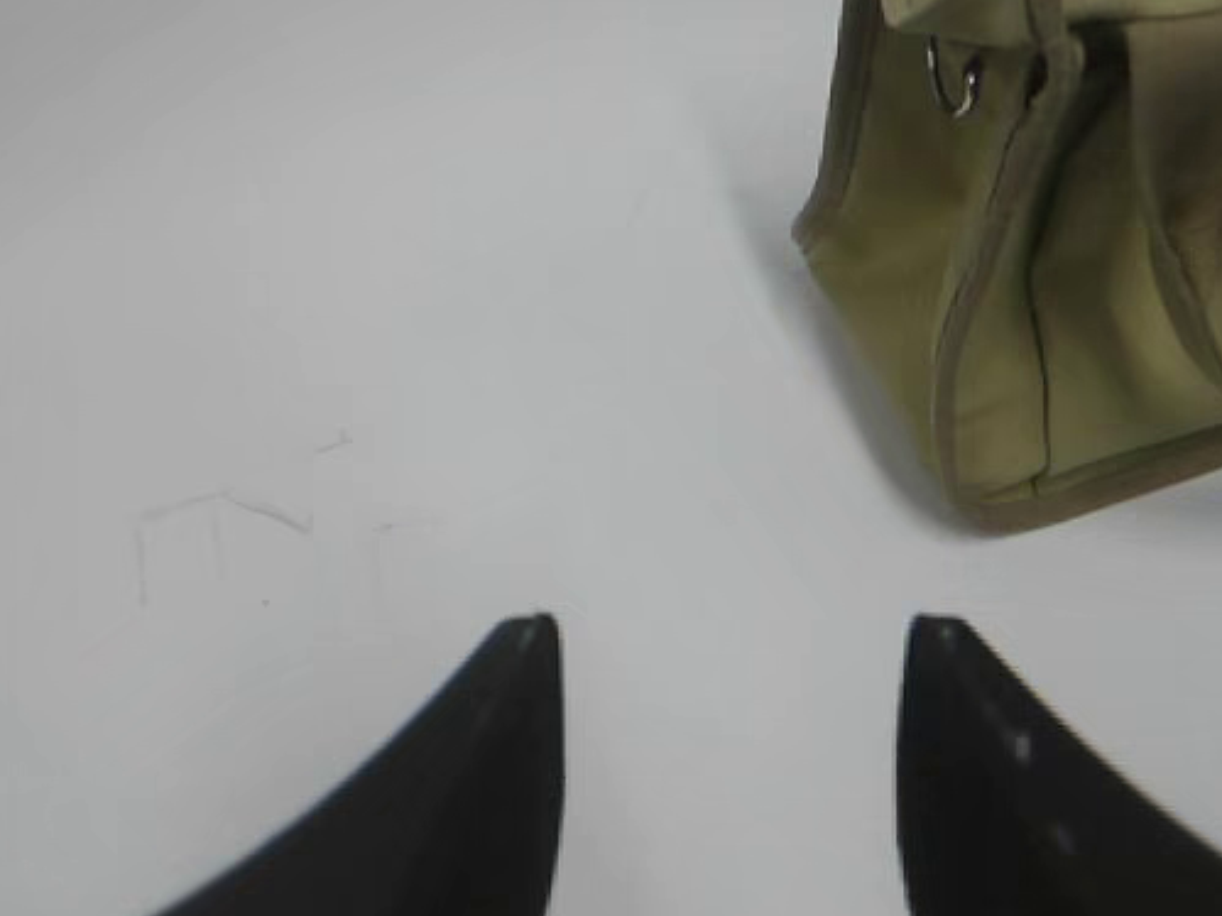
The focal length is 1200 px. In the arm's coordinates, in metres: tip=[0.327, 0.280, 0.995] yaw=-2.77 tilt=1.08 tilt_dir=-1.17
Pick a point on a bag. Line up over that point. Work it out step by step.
Bag: pixel (1073, 304)
Spot straight below the gripper: below the picture
Error right in the picture ≈ 0.104 m
Error up in the picture ≈ 0.218 m
Picture right, in the arm's axes = (cos(yaw), sin(yaw)) = (cos(-2.77), sin(-2.77)) = (-0.932, -0.363)
Picture up, in the arm's axes = (-sin(yaw), cos(yaw)) = (0.363, -0.932)
Move = error right * picture right + error up * picture up = 0.104 * (-0.932, -0.363) + 0.218 * (0.363, -0.932) = (-0.018, -0.241) m
Goal = tip + move = (0.327, 0.280) + (-0.018, -0.241) = (0.309, 0.039) m
Length of the move = sqrt((-0.018)^2 + (-0.241)^2) = 0.242 m
Lined up before the move (within 0.02 m)? 0.242 >= 0.02, so no
